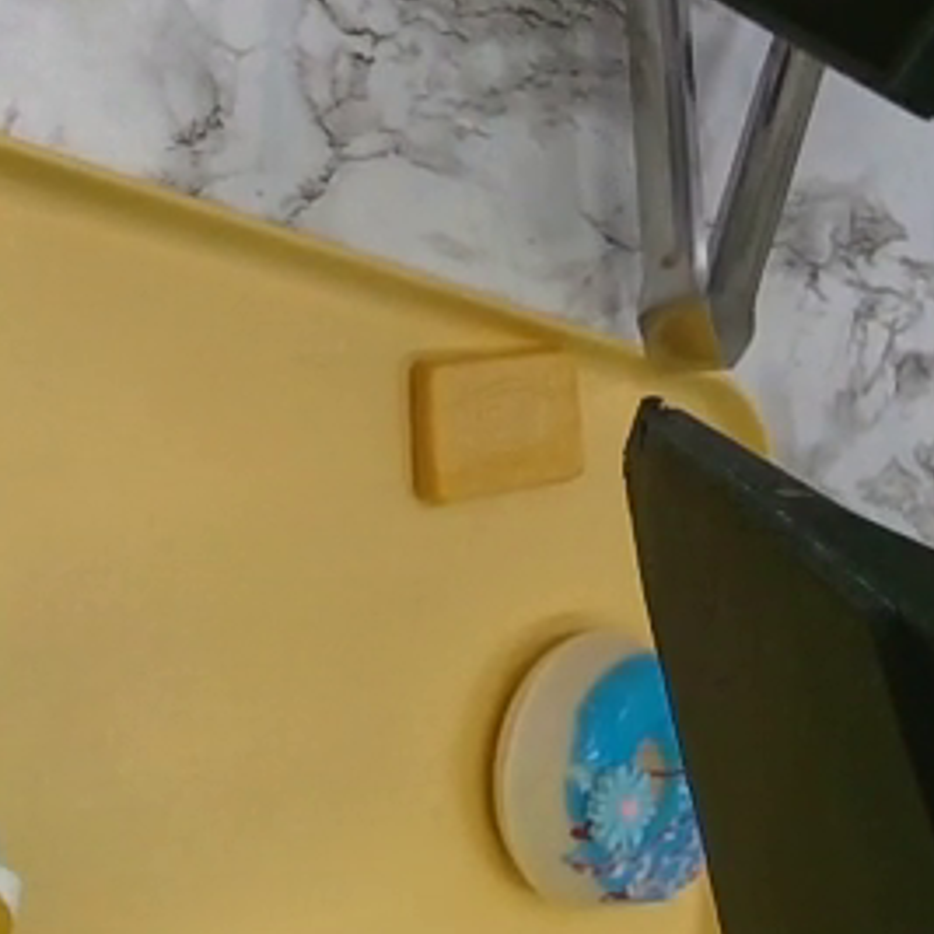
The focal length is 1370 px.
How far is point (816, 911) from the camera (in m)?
0.098
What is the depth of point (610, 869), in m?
0.331
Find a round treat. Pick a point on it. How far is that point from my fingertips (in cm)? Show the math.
Where the fingertips would meet: pixel (237, 445), depth ≈ 14.9 cm
Round treat: pixel (592, 795), depth ≈ 33.0 cm
Forward = object depth - fingertip depth = 33.0 - 14.9 = 18.1 cm
Right of the fingertips ≈ 7.8 cm
Down from the fingertips ≈ 10.8 cm
Total distance = √(forward² + right² + down²) = √(18.1² + 7.8² + 10.8²) = 22.5 cm
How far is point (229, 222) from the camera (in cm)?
30.1
